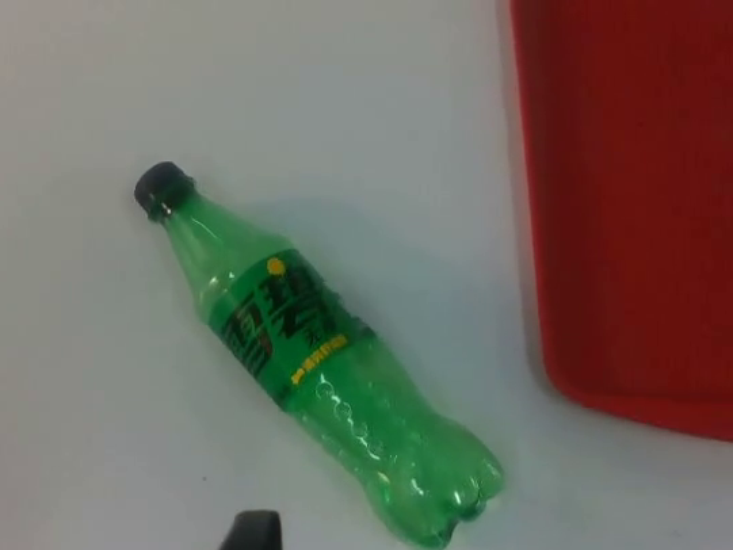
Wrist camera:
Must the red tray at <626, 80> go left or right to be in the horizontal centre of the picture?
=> Left.
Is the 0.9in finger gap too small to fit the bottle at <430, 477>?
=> Yes.
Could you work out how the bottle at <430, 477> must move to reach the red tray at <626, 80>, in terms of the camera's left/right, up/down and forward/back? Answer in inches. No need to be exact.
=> Right 5in; up 9in; forward 5in.
